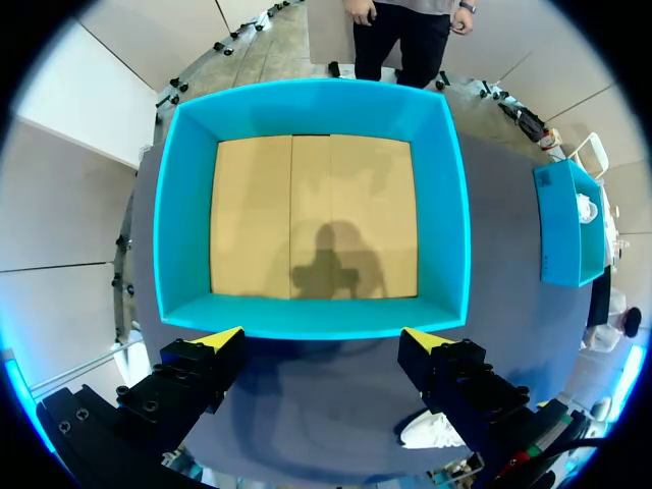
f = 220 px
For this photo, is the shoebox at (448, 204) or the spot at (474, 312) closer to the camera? the shoebox at (448, 204)
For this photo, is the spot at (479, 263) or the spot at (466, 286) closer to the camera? the spot at (466, 286)
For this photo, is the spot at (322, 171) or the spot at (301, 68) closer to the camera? the spot at (322, 171)
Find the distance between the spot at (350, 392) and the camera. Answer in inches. 13.6 inches
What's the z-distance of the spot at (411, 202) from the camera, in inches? 13.4 inches
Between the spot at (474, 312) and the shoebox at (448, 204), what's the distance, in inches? 10.2 inches
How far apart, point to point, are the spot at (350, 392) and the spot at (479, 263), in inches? 14.0 inches
